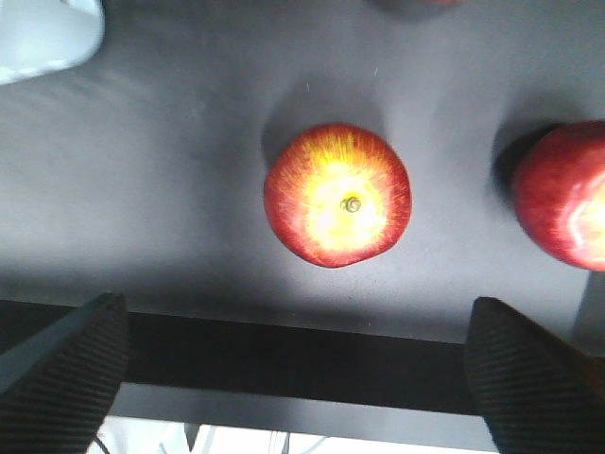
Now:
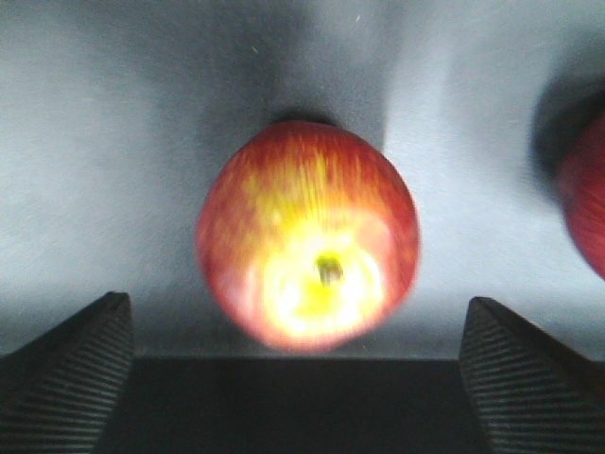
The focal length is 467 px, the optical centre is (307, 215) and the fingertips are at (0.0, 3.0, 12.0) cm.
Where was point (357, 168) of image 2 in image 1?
[372, 143]
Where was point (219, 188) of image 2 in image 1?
[284, 154]
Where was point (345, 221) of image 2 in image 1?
[364, 170]
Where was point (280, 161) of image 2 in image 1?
[325, 134]
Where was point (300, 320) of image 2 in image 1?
[331, 235]
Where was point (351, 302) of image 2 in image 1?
[364, 227]
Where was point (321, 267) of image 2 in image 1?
[347, 199]
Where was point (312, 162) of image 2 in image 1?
[345, 135]
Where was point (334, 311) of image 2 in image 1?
[353, 233]
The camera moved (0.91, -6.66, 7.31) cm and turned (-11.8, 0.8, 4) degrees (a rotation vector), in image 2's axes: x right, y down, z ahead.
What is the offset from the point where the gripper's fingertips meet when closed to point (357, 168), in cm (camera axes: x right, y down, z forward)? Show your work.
In image 1: (372, 143)
Lens distortion: small
With the camera's turn undone = (372, 143) rotated by (11.8, -0.8, -4) degrees = (360, 36)
Disparity in y = 36 - 168 = -132 px
Pixels from centre = 36 - 215 = -179 px
Depth = (focal length * move down - pixels from centre * move ahead) / disparity = (467 * (-6.66) - (-179) * 7.31) / (-132) = (-3110.22 - (-1308.49)) / (-132) = -1801.73 / (-132) = 13.6 cm
Right of the camera = (x - centre x) * depth / focal length = (357 - 307) * 13.6 / 467 = 1.5 cm
Down from the camera = (y - centre y) * depth / focal length = (168 - 215) * 13.6 / 467 = -1.4 cm
From the fingertips = (right, down, depth) - fingertips = (1.5, -1.4, 13.6) - (0.0, 3.0, 12.0) = (1.5, -4.4, 1.6) cm
Between the fingers? no
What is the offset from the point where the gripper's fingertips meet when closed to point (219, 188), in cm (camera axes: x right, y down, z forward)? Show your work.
In image 1: (284, 154)
Lens distortion: small
With the camera's turn undone = (284, 154) rotated by (11.8, -0.8, -4) degrees = (268, 54)
Disparity in y = 54 - 188 = -134 px
Pixels from centre = 54 - 215 = -161 px
Depth = (focal length * move down - pixels from centre * move ahead) / disparity = (467 * (-6.66) - (-161) * 7.31) / (-134) = (-3110.22 - (-1176.91)) / (-134) = -1933.31 / (-134) = 14.4 cm
Right of the camera = (x - centre x) * depth / focal length = (219 - 307) * 14.4 / 467 = -2.7 cm
Down from the camera = (y - centre y) * depth / focal length = (188 - 215) * 14.4 / 467 = -0.8 cm
From the fingertips = (right, down, depth) - fingertips = (-2.7, -0.8, 14.4) - (0.0, 3.0, 12.0) = (-2.7, -3.8, 2.4) cm
Between the fingers? no
